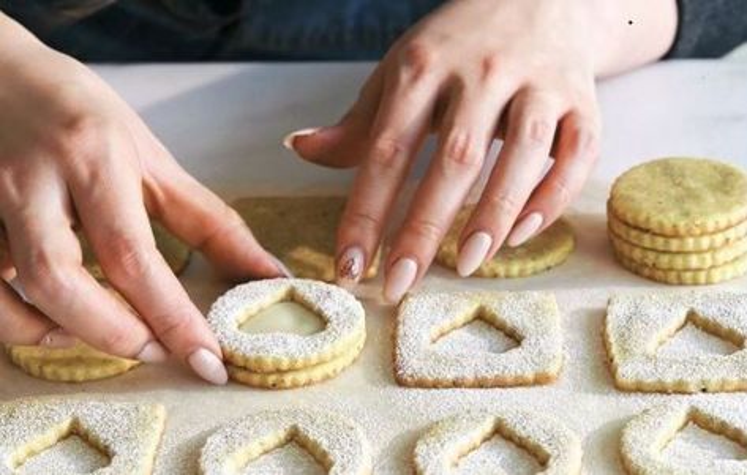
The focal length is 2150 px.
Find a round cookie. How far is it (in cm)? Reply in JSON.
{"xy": [286, 343], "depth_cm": 71.9}
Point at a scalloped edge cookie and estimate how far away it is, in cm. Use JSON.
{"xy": [506, 426], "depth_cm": 68.7}
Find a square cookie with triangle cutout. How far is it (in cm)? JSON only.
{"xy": [468, 360], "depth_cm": 71.7}
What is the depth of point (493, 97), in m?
0.77
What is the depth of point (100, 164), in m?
0.72
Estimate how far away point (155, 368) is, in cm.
73.0
